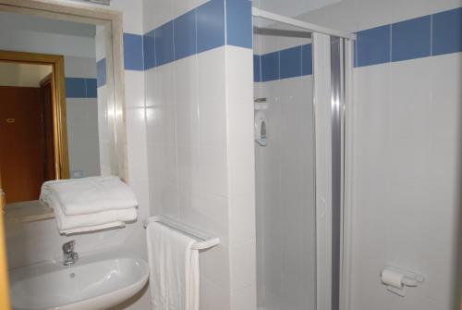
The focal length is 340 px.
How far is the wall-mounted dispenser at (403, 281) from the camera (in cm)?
171.9
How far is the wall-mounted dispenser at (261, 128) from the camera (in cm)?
245.7
